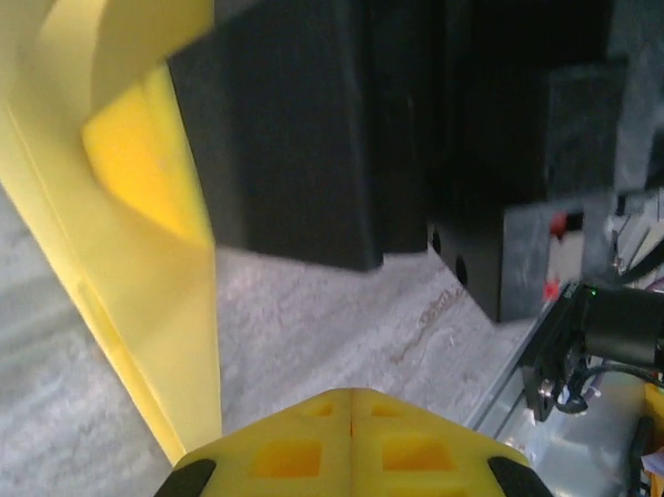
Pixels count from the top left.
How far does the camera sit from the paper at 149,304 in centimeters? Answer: That's 12.2 cm.
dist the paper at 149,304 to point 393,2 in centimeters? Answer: Somewhere around 9.7 cm.
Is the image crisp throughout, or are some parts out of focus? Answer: Some parts are blurry
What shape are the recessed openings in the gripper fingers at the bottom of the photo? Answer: Roughly rectangular
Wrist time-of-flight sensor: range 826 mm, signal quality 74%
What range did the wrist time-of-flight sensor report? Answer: 826 mm
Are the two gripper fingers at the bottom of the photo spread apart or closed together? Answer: The two fingers are closed together.
